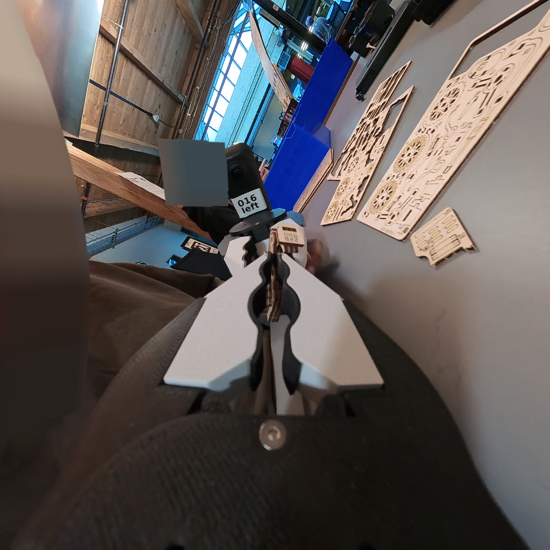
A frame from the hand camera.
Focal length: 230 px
The blue bin near (306, 134) sits 0.496 meters from the camera.
The blue bin near (306, 134) lies at a distance from the spot at (300, 443) of about 0.565 meters.
Looking at the spot at (236, 284) and the spot at (465, 157), the one further back is the spot at (465, 157).
The spot at (481, 357) sits 0.095 meters from the camera.
The camera sees the spot at (300, 443) at a depth of 0.049 meters.
distance from the spot at (436, 383) to the spot at (465, 157) is roughly 0.140 meters
